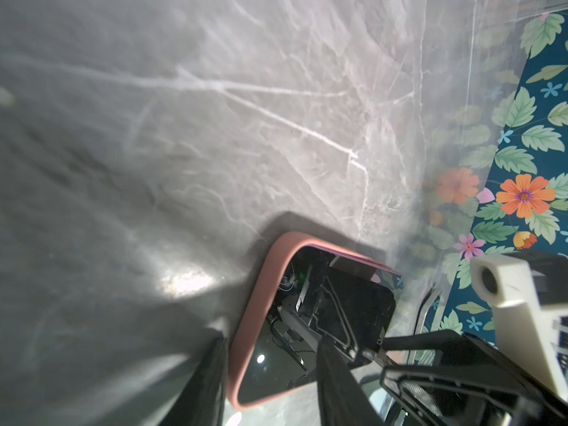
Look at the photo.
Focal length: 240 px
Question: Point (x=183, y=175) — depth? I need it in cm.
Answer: 6.8 cm.

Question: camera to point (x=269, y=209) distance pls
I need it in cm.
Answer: 9.6 cm.

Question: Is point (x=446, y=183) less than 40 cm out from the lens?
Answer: Yes.

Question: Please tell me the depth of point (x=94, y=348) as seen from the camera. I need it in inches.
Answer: 2.5 in.

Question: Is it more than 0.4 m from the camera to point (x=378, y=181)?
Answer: No.

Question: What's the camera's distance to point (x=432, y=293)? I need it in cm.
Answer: 38.6 cm.

